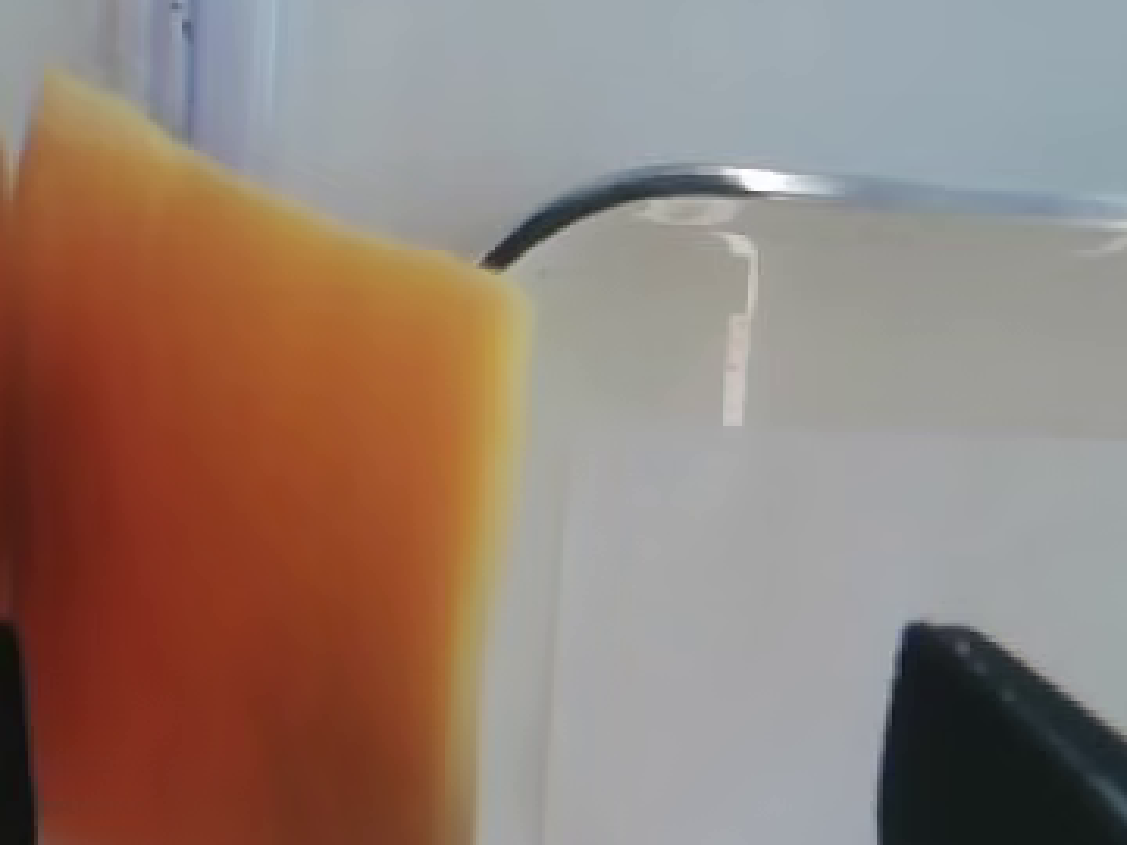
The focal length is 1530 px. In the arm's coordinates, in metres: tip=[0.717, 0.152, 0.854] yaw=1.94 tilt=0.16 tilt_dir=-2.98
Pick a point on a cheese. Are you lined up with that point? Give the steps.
Cheese: pixel (267, 392)
Spot straight below the gripper: (462, 687)
Offset right in the image ~ -0.015 m
Offset up in the image ~ 0.025 m
Image right, in the arm's axes = (cos(yaw), sin(yaw)) = (cos(1.94), sin(1.94)) = (-0.361, 0.933)
Image up, in the arm's axes = (-sin(yaw), cos(yaw)) = (-0.933, -0.361)
Move = offset right * image right + offset up * image up = -0.015 * (-0.361, 0.933) + 0.025 * (-0.933, -0.361) = (-0.018, -0.023) m
Target = tip + move = (0.717, 0.152) + (-0.018, -0.023) = (0.699, 0.129) m
Distance to move = sqrt((-0.018)**2 + (-0.023)**2) = 0.029 m
Lined up (within 0.02 m)? 0.029 >= 0.02, so no
